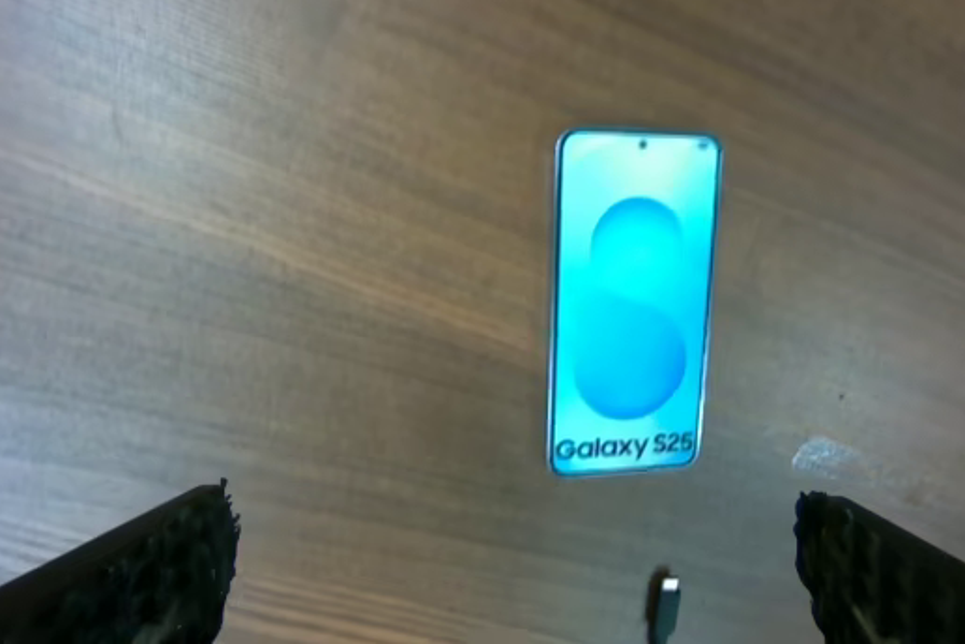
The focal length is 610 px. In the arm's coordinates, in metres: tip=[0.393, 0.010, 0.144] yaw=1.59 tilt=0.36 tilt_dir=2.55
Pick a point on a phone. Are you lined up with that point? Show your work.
Phone: pixel (636, 176)
Going straight down, the gripper lands at: (443, 329)
Error right in the picture: about 0.076 m
Error up in the picture: about 0.062 m
Picture right, in the arm's axes = (cos(yaw), sin(yaw)) = (cos(1.59), sin(1.59)) = (-0.019, 1.000)
Picture up, in the arm's axes = (-sin(yaw), cos(yaw)) = (-1.000, -0.019)
Move = error right * picture right + error up * picture up = 0.076 * (-0.019, 1.000) + 0.062 * (-1.000, -0.019) = (-0.063, 0.075) m
Target = tip + move = (0.393, 0.010) + (-0.063, 0.075) = (0.330, 0.085) m
Distance to move = sqrt((-0.063)^2 + 0.075^2) = 0.098 m
Lined up (within 0.02 m)? 0.098 >= 0.02, so no
